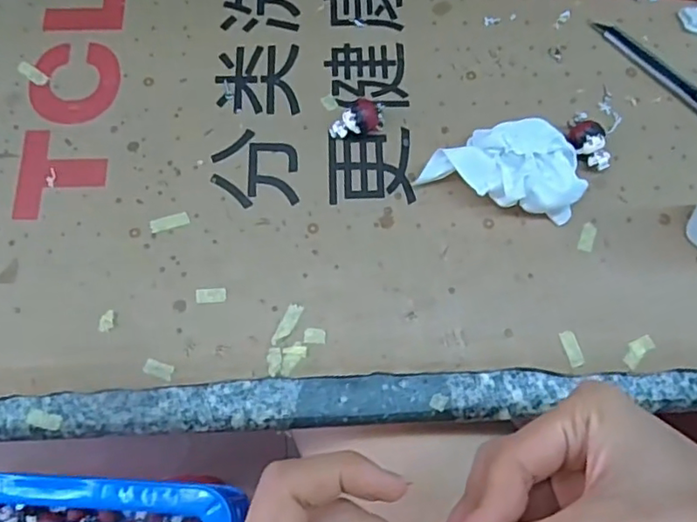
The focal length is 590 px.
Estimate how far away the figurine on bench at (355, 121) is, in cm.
34.8
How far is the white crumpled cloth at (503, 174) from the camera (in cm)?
33.2
